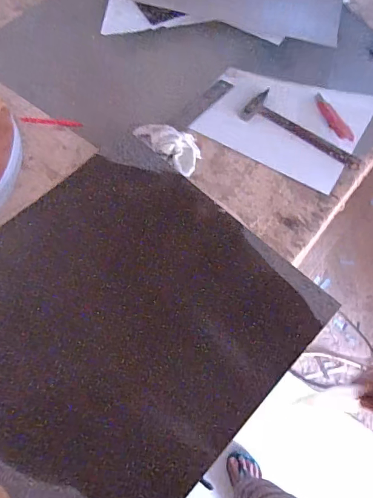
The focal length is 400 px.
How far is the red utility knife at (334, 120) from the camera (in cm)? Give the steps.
Edge pixels: (315, 96), (353, 141)
Actual size across the line of sight ≈ 13.3 cm
Size in pixels = sqrt((353 - 315)^2 + (141 - 96)^2) = 59 px
Depth = focal length * actual size / size in pixels = 400 * 13.3 / 59 = 90.2 cm
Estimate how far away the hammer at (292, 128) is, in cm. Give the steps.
Edge pixels: (242, 108), (360, 161)
Actual size across the line of sight ≈ 28.3 cm
Size in pixels = sqrt((360 - 242)^2 + (161 - 108)^2) = 129 px
Depth = focal length * actual size / size in pixels = 400 * 28.3 / 129 = 87.8 cm
